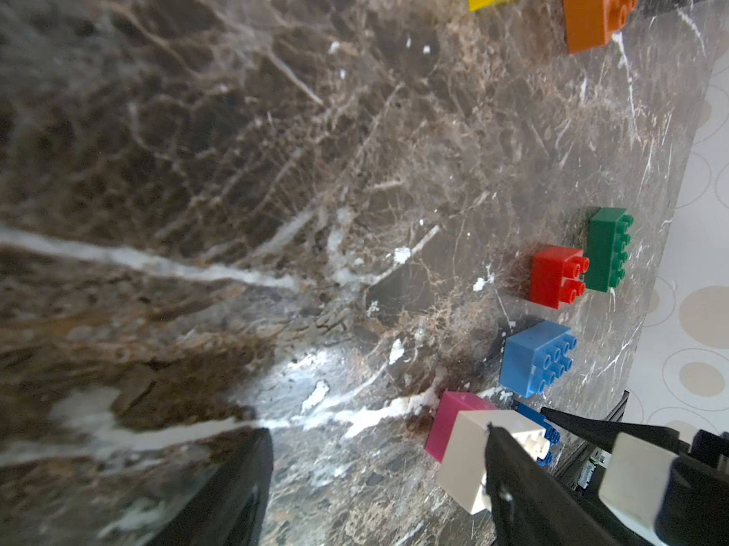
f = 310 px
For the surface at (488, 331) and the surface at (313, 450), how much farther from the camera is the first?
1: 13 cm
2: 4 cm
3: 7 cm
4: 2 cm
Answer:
3
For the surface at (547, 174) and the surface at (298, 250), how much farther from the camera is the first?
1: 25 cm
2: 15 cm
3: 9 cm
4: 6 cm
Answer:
3
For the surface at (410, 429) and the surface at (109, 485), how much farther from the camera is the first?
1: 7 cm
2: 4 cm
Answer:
1
